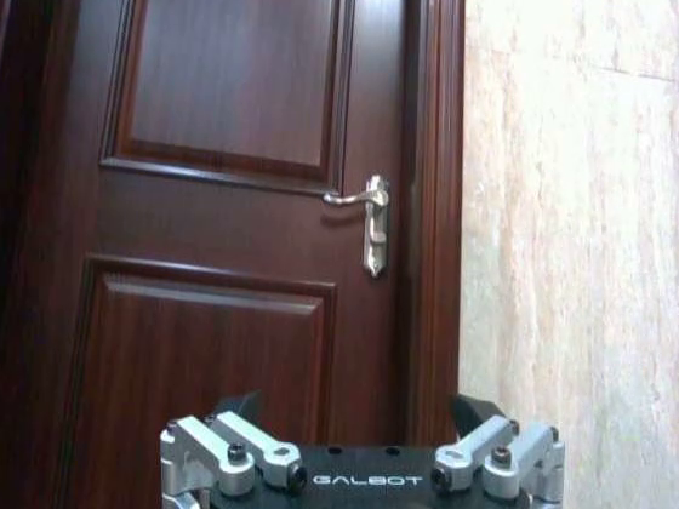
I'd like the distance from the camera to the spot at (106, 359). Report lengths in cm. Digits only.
70.9
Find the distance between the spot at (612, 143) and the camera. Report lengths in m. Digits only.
0.761
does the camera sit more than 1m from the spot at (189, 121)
no
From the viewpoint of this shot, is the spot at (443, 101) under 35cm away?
no
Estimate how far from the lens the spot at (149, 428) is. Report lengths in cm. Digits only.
70.0
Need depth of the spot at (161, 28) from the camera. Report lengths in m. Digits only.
0.810
